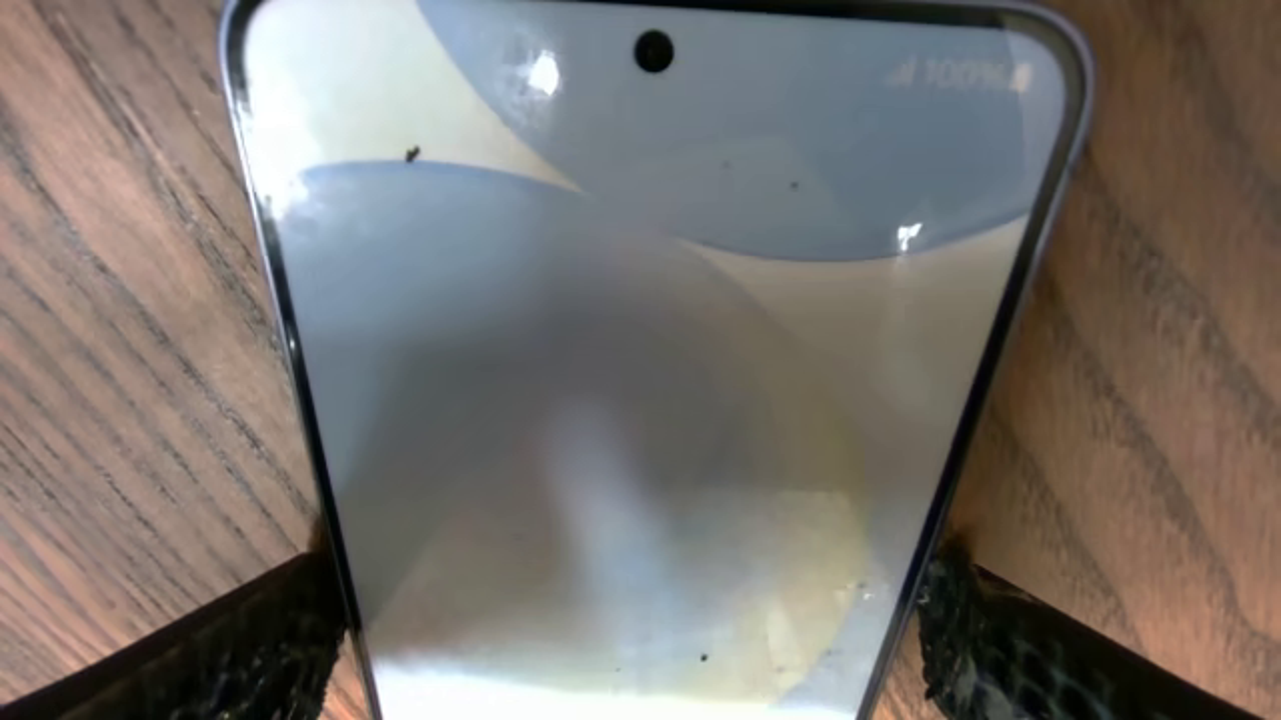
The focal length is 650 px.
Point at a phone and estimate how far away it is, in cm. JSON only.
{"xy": [651, 223], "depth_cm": 6.8}
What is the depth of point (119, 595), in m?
0.099
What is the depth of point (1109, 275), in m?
0.072
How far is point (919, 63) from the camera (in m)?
0.061
